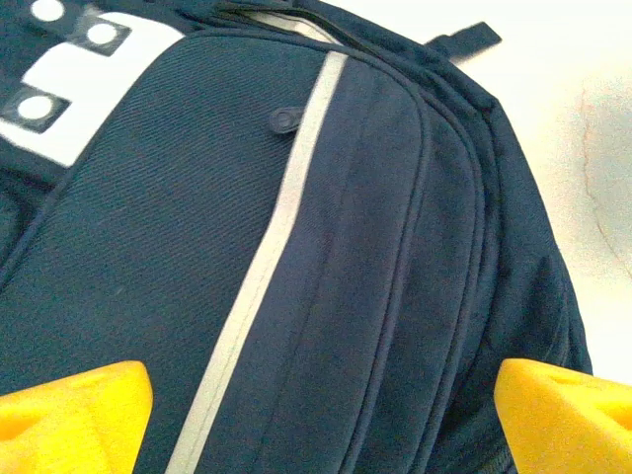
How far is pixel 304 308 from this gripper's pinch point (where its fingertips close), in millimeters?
60

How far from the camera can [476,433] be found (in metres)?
0.153

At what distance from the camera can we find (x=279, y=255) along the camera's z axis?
0.158 metres

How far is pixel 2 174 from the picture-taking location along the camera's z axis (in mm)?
189

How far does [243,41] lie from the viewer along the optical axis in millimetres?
210

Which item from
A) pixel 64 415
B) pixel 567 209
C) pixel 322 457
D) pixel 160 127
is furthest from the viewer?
pixel 567 209

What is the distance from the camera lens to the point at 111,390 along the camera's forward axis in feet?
0.259

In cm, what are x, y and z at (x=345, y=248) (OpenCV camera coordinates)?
(1.2, 0.5, 16.2)

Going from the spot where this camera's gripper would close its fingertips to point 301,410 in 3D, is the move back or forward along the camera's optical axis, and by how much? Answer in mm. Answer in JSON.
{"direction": "forward", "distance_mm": 46}

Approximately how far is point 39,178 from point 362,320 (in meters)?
0.166

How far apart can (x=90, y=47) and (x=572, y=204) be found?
31.8 cm

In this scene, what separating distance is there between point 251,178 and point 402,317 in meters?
0.092

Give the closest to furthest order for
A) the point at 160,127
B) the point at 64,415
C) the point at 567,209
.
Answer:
the point at 64,415 → the point at 160,127 → the point at 567,209

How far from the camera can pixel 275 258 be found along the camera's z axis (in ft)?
0.516

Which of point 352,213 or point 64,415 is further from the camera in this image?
point 352,213

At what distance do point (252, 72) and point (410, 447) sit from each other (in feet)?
0.618

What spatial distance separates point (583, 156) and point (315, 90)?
0.712 ft

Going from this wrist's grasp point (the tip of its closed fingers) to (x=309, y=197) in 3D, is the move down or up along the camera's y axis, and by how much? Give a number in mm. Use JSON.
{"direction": "up", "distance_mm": 52}

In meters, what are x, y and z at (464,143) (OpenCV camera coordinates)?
(0.074, -0.046, 0.192)

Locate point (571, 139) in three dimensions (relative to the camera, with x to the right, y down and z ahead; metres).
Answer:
(0.190, -0.072, 0.286)

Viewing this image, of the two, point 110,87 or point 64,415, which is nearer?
point 64,415

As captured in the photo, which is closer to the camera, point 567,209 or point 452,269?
point 452,269

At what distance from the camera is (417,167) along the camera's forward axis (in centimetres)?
17.5

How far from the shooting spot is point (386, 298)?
152mm

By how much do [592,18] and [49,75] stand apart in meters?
0.425

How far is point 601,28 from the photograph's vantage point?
337 mm

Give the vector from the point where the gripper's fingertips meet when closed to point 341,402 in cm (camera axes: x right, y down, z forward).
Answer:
(0.7, 2.5, 4.6)
